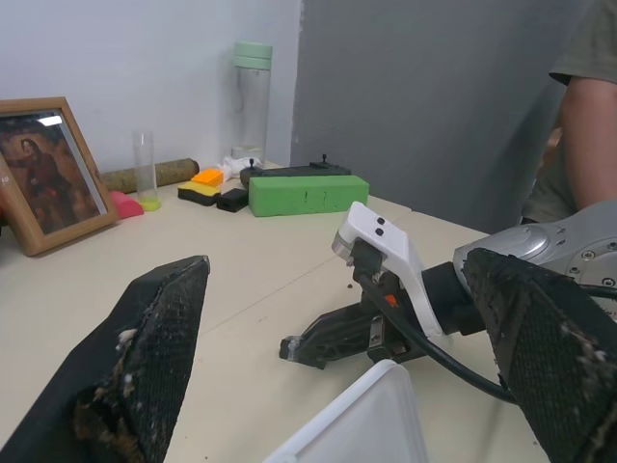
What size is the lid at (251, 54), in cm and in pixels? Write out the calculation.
Physical size ≈ 6.6 cm
Edges: (234, 53), (271, 57)
Size in the image = √((271 − 234)² + (57 − 53)²) = 37 px
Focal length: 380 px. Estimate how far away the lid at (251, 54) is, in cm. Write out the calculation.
Depth = focal length × physical size ÷ size in the image = 380 × 6.6 ÷ 37 = 67.8 cm
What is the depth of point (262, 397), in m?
0.276
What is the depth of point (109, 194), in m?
0.511
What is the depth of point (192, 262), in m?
0.094
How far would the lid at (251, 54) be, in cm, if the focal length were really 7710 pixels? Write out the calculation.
Depth = focal length × physical size ÷ size in the image = 7710 × 6.6 ÷ 37 = 1375.3 cm
